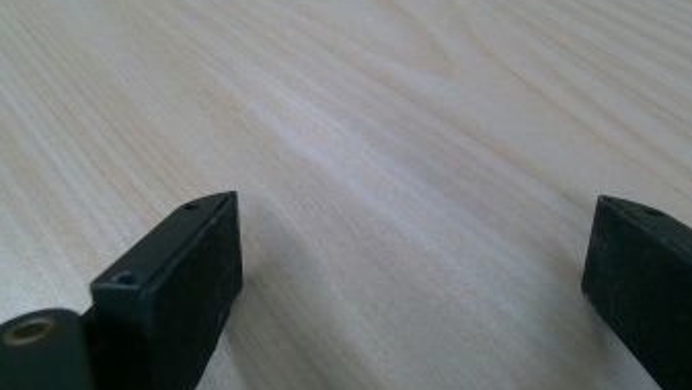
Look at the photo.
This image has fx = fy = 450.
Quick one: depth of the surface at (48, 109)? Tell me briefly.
5.2 in.
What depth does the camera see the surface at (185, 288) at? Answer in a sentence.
That's 2.7 in.
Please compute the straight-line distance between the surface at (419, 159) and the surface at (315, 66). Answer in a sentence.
My estimate is 1.8 in.
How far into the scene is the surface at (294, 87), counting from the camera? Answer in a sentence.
It's about 5.2 in away.
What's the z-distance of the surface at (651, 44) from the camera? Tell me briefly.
Approximately 5.4 in.
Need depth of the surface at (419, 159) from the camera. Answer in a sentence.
The depth is 4.7 in.
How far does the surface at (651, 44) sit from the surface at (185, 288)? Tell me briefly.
About 6.1 in apart.
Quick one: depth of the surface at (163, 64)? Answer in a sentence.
That's 5.5 in.
